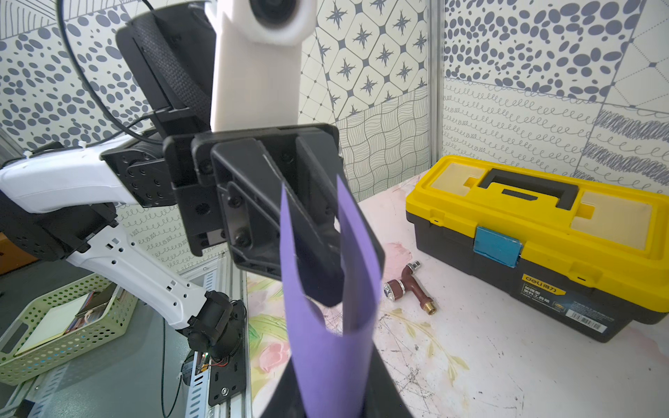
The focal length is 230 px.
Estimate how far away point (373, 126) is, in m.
0.74
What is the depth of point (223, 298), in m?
0.48
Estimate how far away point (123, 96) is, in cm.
50.7
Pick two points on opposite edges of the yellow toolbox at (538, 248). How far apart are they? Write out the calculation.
Real size ≈ 22.3 cm
Opposite edges: (528, 304), (552, 174)
Size in pixels = √((552 − 528)² + (304 − 174)²) = 132 px
